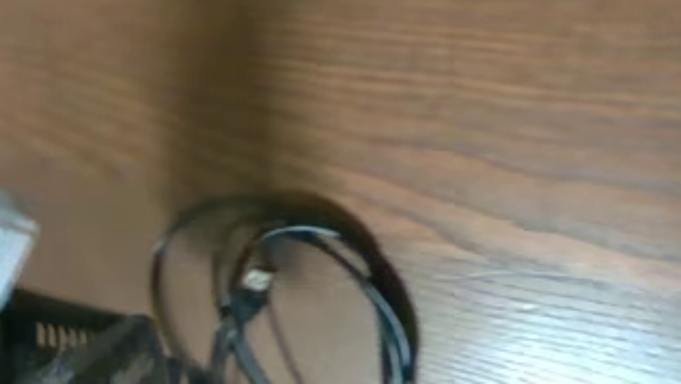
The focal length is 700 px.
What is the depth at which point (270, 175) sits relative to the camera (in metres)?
0.423

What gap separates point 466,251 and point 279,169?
127mm

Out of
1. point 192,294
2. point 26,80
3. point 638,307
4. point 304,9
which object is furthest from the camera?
point 26,80

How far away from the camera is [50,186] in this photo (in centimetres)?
55.0

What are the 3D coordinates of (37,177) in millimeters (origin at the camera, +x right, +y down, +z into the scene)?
(-221, -13, 559)

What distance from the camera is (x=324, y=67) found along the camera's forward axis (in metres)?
0.393

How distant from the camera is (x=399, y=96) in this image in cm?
36.5

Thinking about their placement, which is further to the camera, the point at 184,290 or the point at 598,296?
the point at 184,290

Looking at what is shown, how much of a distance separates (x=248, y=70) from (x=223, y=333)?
0.534 feet

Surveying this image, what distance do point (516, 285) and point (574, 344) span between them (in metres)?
0.038

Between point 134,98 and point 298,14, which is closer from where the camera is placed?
point 298,14

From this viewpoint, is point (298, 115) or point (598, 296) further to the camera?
point (298, 115)

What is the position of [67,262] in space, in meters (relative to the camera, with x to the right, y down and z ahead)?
(-0.193, 0.048, 0.545)

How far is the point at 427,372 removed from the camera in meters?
0.372

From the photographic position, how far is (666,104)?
28.5 cm

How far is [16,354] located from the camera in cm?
33.9

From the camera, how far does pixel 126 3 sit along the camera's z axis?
19.11 inches

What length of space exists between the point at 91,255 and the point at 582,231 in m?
0.357

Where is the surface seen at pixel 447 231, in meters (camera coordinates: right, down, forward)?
(0.055, 0.020, 0.357)

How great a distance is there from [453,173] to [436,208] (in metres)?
0.021

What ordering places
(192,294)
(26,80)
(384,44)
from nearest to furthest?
1. (384,44)
2. (192,294)
3. (26,80)

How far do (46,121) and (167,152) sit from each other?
5.08 inches

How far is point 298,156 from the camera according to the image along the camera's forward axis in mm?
409
